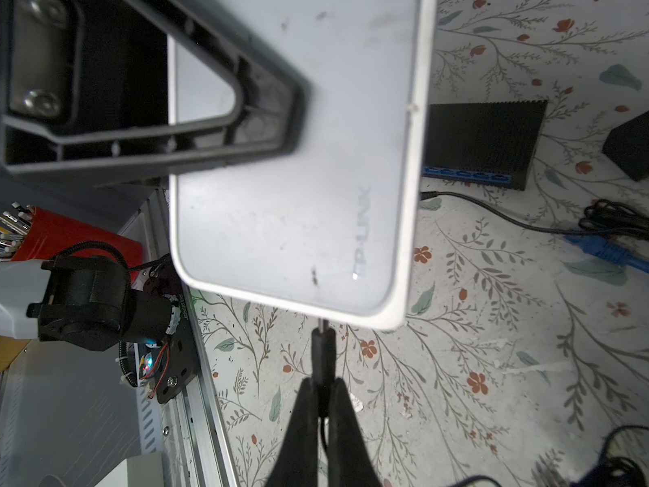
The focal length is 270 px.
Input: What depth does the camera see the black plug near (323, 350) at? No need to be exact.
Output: The camera sees the black plug near (323, 350) at a depth of 0.10 m.
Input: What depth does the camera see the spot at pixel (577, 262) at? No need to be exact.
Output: The camera sees the spot at pixel (577, 262) at a depth of 0.20 m.
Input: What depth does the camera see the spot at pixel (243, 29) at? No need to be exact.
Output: The camera sees the spot at pixel (243, 29) at a depth of 0.07 m.
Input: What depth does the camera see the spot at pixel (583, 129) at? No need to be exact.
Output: The camera sees the spot at pixel (583, 129) at a depth of 0.23 m.
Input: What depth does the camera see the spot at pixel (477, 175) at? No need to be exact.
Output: The camera sees the spot at pixel (477, 175) at a depth of 0.24 m.
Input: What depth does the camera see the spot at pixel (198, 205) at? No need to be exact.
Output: The camera sees the spot at pixel (198, 205) at a depth of 0.08 m.
